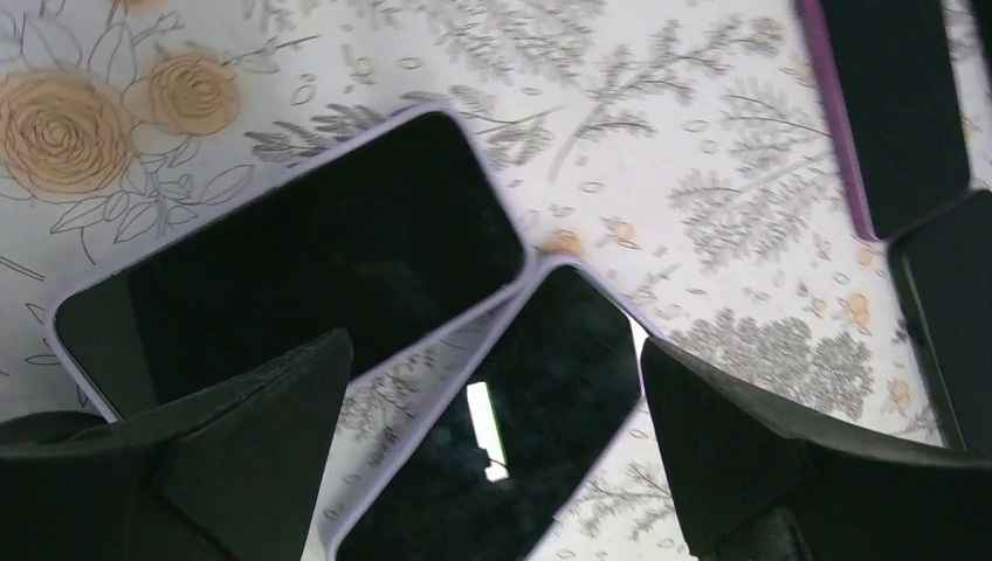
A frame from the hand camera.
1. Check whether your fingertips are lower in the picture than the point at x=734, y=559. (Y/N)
N
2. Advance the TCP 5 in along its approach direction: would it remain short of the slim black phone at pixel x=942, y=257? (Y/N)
N
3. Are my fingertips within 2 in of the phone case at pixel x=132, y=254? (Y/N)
N
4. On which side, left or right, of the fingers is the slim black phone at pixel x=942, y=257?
right
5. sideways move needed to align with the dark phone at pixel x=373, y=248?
1.6 in left
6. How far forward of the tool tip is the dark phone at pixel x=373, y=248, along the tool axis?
1.6 in
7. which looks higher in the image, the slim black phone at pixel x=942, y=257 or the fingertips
the slim black phone at pixel x=942, y=257
